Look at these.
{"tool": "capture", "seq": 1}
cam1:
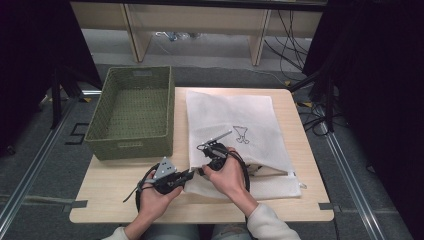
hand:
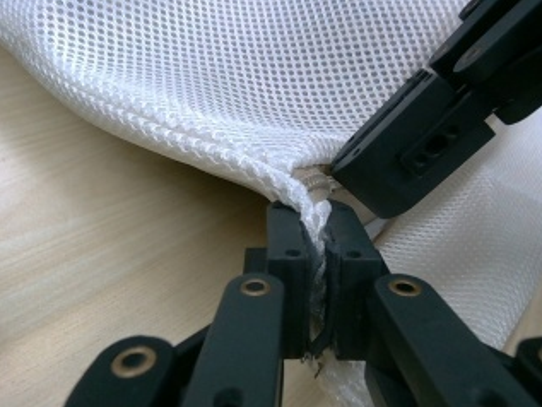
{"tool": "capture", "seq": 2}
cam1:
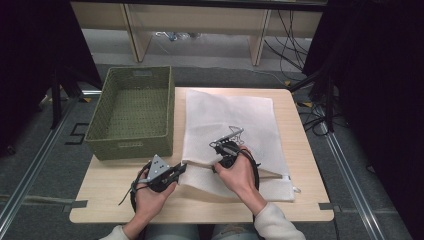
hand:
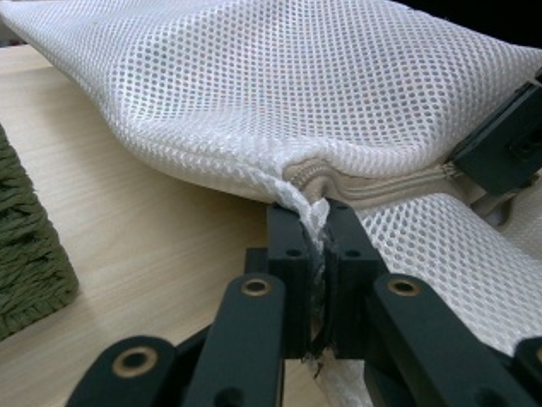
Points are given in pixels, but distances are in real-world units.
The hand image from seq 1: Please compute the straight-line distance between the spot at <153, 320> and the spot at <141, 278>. around 0.9 inches
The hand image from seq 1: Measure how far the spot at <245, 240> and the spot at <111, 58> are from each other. around 4.4 inches
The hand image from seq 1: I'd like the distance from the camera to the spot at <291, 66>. around 7.1 inches
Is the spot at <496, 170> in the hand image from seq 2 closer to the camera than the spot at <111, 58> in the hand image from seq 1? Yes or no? yes
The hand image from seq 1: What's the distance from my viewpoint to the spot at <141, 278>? around 6.5 inches
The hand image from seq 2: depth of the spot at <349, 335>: around 3.2 inches
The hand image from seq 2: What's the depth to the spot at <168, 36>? around 7.3 inches
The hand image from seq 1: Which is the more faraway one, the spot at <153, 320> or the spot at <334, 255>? the spot at <153, 320>
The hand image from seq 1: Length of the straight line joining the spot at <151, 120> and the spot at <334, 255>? around 3.8 inches
